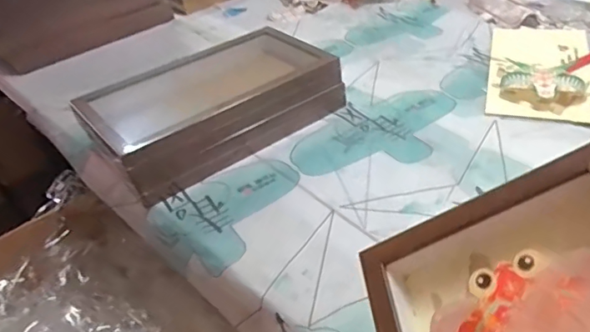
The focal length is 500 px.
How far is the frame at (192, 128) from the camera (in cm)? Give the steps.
Edges: (110, 166), (329, 53)
True span ≈ 38.2 cm
Apparent span = √((329 - 110)² + (166 - 53)²) = 246 px
Distance from the camera = focal length × true span / apparent span = 500 × 38.2 / 246 = 77.6 cm
